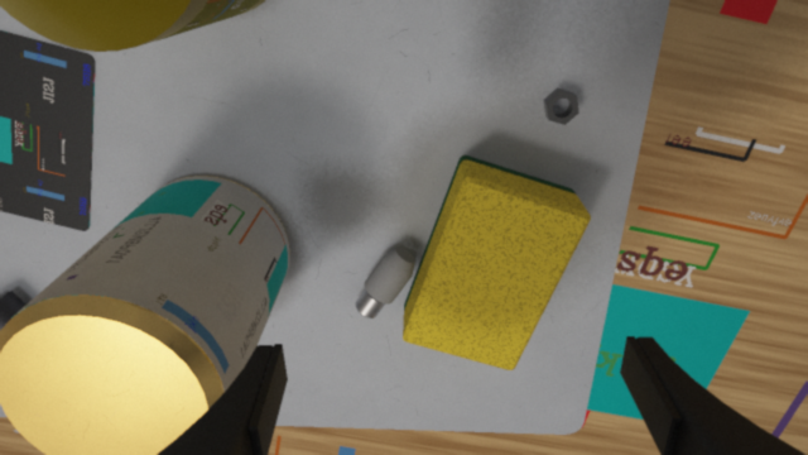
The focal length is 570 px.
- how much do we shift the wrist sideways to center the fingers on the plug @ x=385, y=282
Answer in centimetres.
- 2.1 centimetres to the left
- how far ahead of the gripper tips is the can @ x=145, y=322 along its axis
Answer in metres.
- 0.020 metres
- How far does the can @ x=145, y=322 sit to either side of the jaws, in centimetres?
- 8.9 centimetres to the left
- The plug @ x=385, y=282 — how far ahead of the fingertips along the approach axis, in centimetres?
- 10.9 centimetres
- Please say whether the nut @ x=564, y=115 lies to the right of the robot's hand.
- yes
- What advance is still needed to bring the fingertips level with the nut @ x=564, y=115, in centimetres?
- 12.1 centimetres
